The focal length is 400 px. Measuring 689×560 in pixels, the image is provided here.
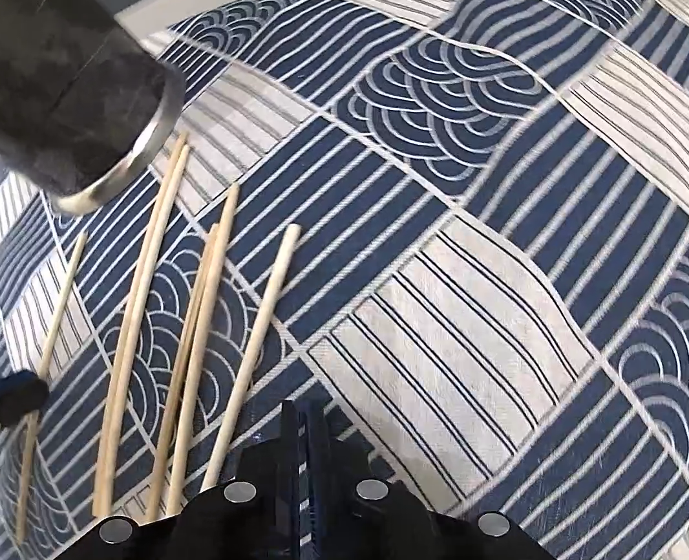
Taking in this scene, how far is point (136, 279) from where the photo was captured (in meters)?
0.16

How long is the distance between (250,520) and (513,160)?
0.460 feet

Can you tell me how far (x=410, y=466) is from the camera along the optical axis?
4.40 inches

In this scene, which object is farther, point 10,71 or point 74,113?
point 74,113

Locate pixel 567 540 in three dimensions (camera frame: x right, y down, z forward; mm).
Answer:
(74, 78, 91)

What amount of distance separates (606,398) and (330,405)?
9.1 cm

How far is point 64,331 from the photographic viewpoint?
0.548 ft

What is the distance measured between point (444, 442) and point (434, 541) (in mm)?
52

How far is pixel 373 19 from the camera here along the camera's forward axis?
0.579ft

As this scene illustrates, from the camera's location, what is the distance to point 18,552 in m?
0.13

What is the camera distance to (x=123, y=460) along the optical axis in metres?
0.14

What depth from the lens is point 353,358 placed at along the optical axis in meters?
0.13

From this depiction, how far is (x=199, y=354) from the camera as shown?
140 mm

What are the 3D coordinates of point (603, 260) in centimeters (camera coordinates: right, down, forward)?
(8.9, -0.9, 11.6)

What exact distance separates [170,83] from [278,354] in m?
0.17

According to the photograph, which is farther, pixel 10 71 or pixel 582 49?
pixel 582 49

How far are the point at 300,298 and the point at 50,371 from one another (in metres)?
0.14

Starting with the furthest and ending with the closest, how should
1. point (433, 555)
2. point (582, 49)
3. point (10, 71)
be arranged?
1. point (582, 49)
2. point (10, 71)
3. point (433, 555)

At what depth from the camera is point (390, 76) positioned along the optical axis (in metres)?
0.16

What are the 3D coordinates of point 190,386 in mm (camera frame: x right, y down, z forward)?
(-57, 39, 136)

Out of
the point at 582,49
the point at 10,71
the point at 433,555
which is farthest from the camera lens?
the point at 582,49

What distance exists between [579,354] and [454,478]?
5.5cm
